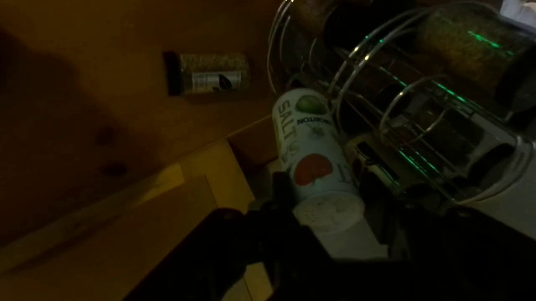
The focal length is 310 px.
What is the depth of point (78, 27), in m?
0.284
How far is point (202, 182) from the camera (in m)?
0.395
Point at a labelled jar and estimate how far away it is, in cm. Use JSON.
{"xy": [215, 73], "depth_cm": 32.1}
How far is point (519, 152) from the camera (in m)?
0.221
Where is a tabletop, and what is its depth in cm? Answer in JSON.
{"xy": [138, 113], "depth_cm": 36.1}
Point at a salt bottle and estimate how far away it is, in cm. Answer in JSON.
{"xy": [307, 129], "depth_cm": 17.7}
